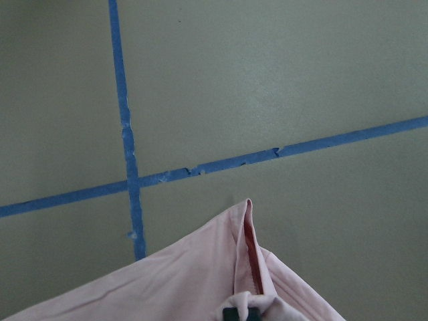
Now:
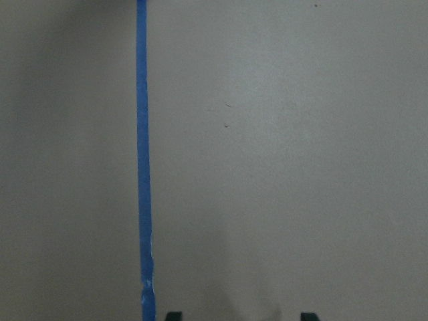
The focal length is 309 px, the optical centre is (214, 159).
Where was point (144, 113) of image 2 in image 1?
[115, 21]
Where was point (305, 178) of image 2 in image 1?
[245, 46]
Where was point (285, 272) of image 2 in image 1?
[232, 105]
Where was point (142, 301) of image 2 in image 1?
[123, 136]
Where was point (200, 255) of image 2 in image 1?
[166, 102]
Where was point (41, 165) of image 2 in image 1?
[40, 63]
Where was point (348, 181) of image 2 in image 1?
[279, 43]
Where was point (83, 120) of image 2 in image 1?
[69, 32]
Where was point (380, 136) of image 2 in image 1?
[303, 11]
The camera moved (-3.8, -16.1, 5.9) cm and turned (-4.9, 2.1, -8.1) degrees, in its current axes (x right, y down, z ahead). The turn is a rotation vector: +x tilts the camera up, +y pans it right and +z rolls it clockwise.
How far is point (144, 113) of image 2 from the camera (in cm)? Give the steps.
Match in image 1: (115, 21)
Lens distortion: small
Without the rotation = (115, 21) rotated by (4.9, -2.1, 8.1) degrees = (121, -28)
Parallax in y = -28 - 113 = -141 px
Pixels from centre = -28 - 159 = -187 px
Depth = (focal length * move down - pixels from centre * move ahead) / parallax = (309 * (-16.1) - (-187) * 5.9) / (-141) = (-4974.9 - (-1103.3)) / (-141) = -3871.6 / (-141) = 27.5 cm
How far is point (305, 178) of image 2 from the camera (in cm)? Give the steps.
Match in image 1: (245, 46)
Lens distortion: small
Without the rotation = (245, 46) rotated by (4.9, -2.1, 8.1) degrees = (253, 21)
Parallax in y = 21 - 178 = -157 px
Pixels from centre = 21 - 159 = -138 px
Depth = (focal length * move down - pixels from centre * move ahead) / parallax = (309 * (-16.1) - (-138) * 5.9) / (-157) = (-4974.9 - (-814.2)) / (-157) = -4160.7 / (-157) = 26.5 cm
